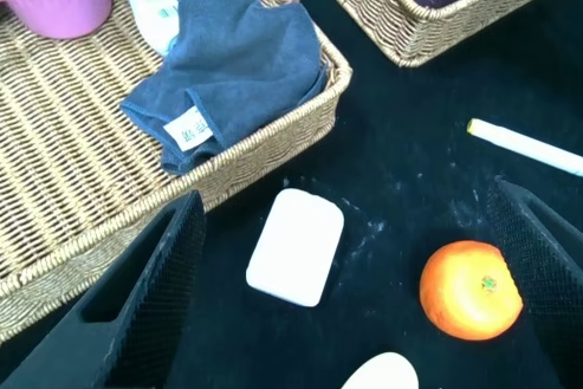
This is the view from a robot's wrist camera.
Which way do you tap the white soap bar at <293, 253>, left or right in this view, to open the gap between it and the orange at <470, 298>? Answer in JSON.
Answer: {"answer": "left"}
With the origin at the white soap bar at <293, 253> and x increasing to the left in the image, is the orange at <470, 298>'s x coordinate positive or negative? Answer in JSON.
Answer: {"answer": "negative"}
